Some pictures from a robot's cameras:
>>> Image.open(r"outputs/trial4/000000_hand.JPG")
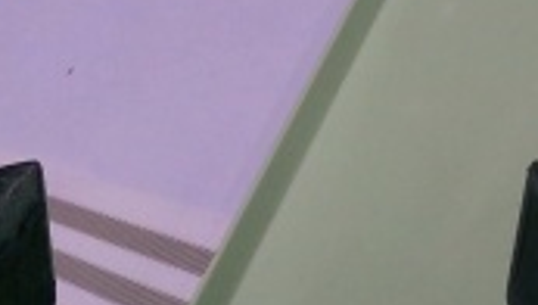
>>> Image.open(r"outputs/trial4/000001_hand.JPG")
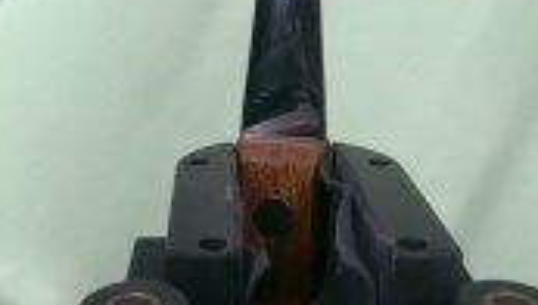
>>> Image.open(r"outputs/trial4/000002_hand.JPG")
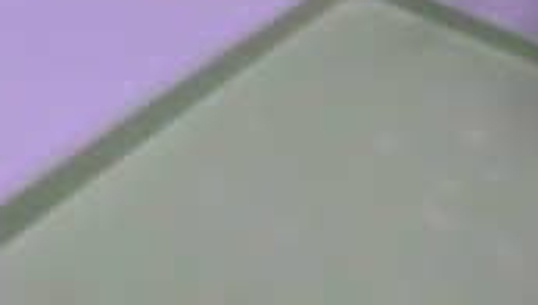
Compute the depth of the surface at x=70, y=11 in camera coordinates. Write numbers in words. thirty-seven centimetres
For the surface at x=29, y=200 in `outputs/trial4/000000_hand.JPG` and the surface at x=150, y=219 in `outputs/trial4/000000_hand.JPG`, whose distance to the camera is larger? the surface at x=150, y=219 in `outputs/trial4/000000_hand.JPG`
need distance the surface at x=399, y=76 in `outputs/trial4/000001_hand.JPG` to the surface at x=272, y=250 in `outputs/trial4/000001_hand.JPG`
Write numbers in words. twelve centimetres
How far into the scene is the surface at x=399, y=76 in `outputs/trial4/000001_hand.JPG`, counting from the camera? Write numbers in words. twenty centimetres
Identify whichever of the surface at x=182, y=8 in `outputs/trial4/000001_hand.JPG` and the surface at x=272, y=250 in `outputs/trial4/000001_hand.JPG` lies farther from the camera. the surface at x=182, y=8 in `outputs/trial4/000001_hand.JPG`
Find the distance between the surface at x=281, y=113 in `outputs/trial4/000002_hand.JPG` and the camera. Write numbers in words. thirty-two centimetres
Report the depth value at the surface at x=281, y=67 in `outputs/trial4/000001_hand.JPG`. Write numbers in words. ten centimetres
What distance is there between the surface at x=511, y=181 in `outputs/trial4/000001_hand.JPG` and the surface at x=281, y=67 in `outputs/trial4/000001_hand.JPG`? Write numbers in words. twelve centimetres
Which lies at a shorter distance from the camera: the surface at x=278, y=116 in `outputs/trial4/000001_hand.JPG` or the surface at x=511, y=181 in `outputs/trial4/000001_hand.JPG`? the surface at x=278, y=116 in `outputs/trial4/000001_hand.JPG`
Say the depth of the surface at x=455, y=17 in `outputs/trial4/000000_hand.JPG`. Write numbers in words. twenty-eight centimetres
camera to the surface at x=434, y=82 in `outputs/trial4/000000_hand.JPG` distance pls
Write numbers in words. twenty-seven centimetres
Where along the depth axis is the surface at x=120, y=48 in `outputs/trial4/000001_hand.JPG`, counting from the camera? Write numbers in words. twenty-one centimetres
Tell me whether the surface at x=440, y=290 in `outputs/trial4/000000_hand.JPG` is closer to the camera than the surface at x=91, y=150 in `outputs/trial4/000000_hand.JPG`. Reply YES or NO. YES
